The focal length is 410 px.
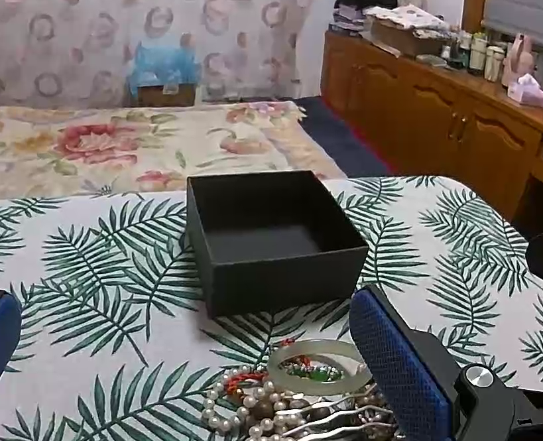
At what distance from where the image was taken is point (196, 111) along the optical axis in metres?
1.442

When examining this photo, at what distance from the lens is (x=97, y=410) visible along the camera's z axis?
227mm

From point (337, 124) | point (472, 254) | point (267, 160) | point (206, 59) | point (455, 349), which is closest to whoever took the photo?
point (455, 349)

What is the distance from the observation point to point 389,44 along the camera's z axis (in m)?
1.819

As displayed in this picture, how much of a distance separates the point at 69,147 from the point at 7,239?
894mm

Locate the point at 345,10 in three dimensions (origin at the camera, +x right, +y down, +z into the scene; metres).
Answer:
(0.479, -1.183, 2.117)

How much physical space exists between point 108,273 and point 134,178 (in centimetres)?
72.4

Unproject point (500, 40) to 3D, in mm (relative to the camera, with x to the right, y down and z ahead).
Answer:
(1198, -826, 1665)

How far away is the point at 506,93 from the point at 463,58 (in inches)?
16.51

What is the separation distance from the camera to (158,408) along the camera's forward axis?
9.39 inches

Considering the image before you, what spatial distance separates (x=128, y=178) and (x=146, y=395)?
84.3 cm

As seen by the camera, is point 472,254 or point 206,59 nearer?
point 472,254

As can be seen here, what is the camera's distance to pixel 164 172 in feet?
3.466

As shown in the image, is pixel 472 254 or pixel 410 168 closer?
pixel 472 254

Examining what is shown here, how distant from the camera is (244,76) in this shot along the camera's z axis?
2201 millimetres

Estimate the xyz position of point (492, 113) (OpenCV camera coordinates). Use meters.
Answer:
(0.850, -0.362, 1.333)

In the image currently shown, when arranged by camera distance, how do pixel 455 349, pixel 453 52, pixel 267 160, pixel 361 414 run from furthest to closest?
pixel 453 52, pixel 267 160, pixel 455 349, pixel 361 414

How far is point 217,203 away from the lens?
1.287ft

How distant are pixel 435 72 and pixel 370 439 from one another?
1.650m

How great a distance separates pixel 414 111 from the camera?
172.2 centimetres

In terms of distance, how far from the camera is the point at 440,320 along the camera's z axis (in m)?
0.337

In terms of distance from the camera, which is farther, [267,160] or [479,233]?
[267,160]

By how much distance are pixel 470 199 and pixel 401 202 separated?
0.403 ft
